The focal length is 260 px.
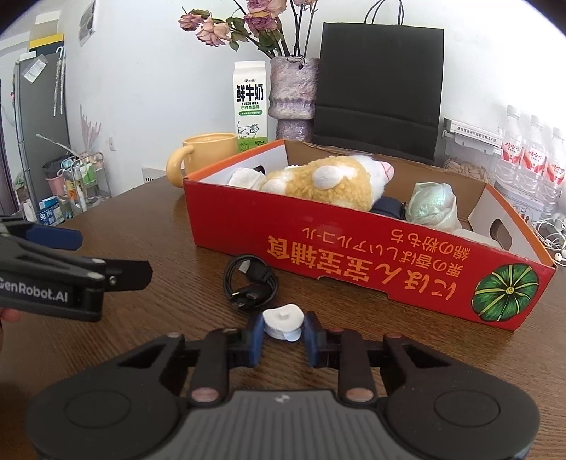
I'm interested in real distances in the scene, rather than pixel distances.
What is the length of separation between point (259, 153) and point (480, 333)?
0.33m

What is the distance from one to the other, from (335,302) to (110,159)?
5.690ft

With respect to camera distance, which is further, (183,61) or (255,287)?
(183,61)

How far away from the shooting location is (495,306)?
0.514 feet

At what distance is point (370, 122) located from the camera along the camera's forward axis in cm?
44.8

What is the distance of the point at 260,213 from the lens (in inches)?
8.00

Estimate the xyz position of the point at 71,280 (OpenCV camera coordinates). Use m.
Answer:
(-0.080, 0.009, 0.075)

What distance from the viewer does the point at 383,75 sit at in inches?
15.12

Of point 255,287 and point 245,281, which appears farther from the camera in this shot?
point 245,281

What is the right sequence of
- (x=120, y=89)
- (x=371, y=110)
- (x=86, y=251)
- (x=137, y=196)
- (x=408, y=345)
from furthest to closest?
1. (x=120, y=89)
2. (x=371, y=110)
3. (x=137, y=196)
4. (x=86, y=251)
5. (x=408, y=345)

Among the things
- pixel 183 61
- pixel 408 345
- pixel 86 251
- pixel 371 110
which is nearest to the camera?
pixel 408 345

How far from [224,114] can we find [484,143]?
73.8cm

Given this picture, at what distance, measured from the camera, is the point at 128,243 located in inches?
10.55

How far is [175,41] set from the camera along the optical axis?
26.98 inches

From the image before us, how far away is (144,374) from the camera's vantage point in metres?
0.06

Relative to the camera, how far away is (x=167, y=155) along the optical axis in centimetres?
100.6

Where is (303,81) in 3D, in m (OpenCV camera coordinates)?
(0.042, -0.370, 0.471)

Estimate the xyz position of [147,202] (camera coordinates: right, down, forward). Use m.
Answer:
(-0.211, -0.082, 0.365)

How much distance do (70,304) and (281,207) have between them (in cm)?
15.2

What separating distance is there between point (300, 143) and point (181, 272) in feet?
0.90

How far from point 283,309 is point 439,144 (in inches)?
18.24

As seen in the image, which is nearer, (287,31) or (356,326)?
(356,326)

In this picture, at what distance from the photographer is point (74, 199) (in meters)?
1.39
